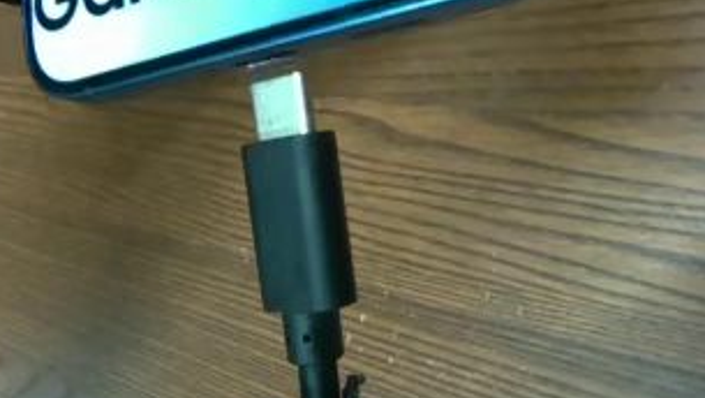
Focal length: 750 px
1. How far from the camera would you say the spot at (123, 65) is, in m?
I'd estimate 0.095 metres.
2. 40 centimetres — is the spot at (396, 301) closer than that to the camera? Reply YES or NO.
YES
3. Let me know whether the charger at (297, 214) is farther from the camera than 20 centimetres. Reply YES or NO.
NO
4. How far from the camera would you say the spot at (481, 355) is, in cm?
The camera is 27.0 centimetres from the spot at (481, 355).
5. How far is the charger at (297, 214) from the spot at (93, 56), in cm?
Somewhere around 3.5 centimetres.
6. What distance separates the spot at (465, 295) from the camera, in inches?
Its depth is about 10.8 inches.
